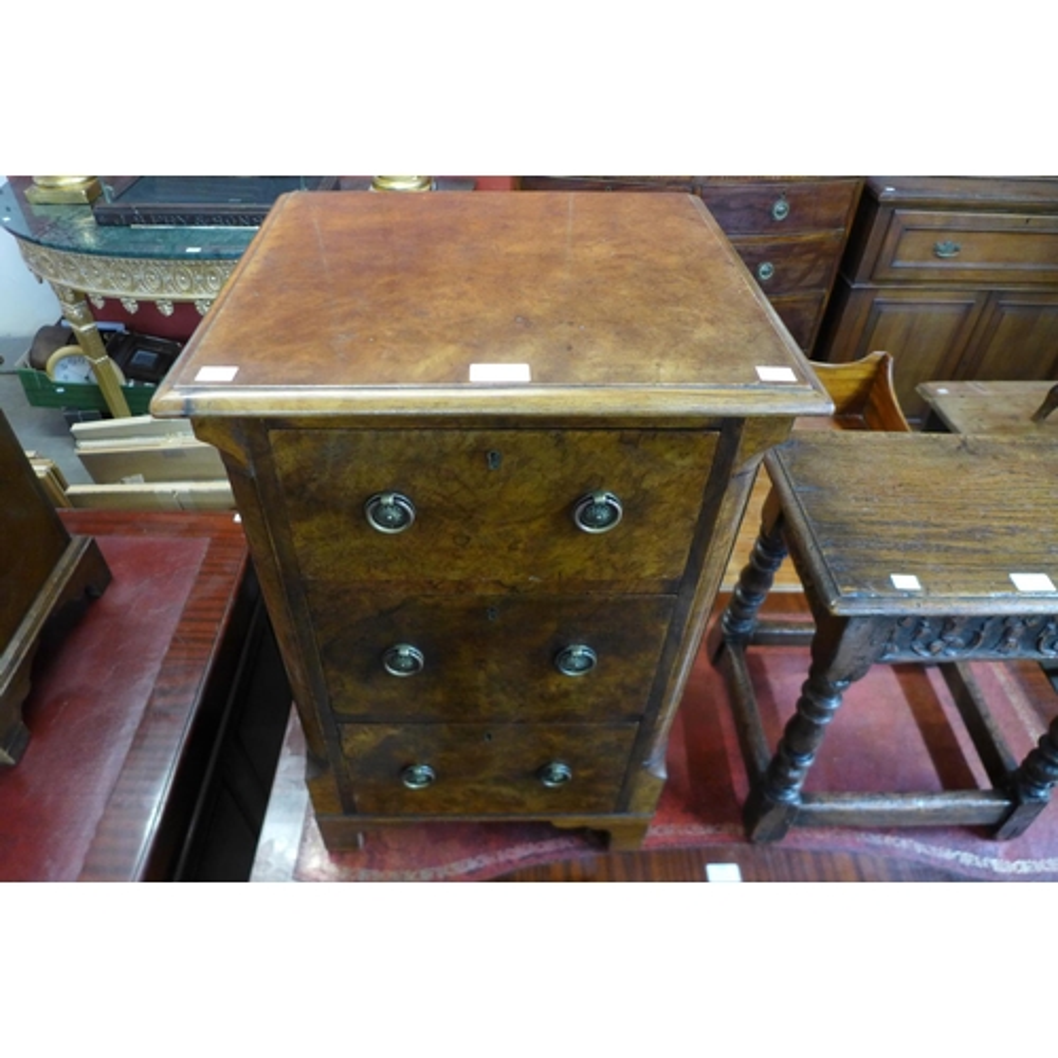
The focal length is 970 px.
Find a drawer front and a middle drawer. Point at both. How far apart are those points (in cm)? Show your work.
Drawer front: at (496, 502), depth ≈ 78.2 cm
Middle drawer: at (487, 657), depth ≈ 91.5 cm
Offset across the image ≈ 14.3 cm
Depth offset = 91.5 − 78.2 = 13.3 cm
Straight-line distance = √(offset across the image² + depth offset²) = √(14.3² + 13.3²) = 19.5 cm
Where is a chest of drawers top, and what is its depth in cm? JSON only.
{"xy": [489, 314], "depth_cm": 79.1}
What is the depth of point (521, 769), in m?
1.041
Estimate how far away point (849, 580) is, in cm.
94.2
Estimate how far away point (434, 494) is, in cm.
77.4
